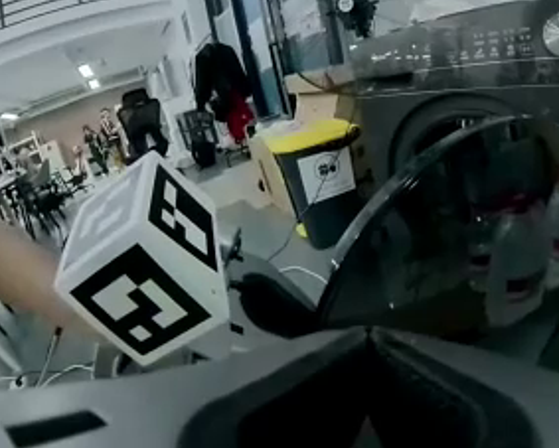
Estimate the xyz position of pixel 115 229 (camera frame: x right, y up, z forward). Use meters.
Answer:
(-0.076, -0.004, 0.138)

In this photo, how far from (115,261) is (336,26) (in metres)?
2.38

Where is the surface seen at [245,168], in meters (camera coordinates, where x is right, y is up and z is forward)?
(-0.381, 0.599, 3.323)

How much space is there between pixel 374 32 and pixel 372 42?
75.8 cm

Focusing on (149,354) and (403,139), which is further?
(403,139)

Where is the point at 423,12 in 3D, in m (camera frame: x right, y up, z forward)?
(0.321, 0.511, 0.548)

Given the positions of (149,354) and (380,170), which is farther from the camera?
(380,170)

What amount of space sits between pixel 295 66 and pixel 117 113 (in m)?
2.12

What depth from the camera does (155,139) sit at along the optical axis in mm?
3568

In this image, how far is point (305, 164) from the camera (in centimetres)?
126.4

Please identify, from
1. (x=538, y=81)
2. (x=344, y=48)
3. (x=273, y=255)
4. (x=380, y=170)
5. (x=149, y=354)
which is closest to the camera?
(x=149, y=354)

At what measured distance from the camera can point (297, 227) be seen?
166.4 centimetres

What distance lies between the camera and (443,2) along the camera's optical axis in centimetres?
50.5

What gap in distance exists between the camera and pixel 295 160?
1.25m

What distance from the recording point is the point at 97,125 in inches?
263.69

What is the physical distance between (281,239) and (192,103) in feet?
12.28

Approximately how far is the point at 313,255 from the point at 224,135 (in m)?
2.89

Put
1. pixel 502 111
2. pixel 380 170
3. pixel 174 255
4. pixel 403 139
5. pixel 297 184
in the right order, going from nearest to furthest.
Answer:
pixel 174 255 → pixel 502 111 → pixel 403 139 → pixel 380 170 → pixel 297 184

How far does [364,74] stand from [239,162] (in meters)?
3.15

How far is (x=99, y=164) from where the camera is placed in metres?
6.61

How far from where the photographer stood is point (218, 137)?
4063 millimetres

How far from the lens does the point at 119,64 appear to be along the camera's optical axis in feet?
19.87

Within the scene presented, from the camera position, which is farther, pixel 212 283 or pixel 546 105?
pixel 546 105
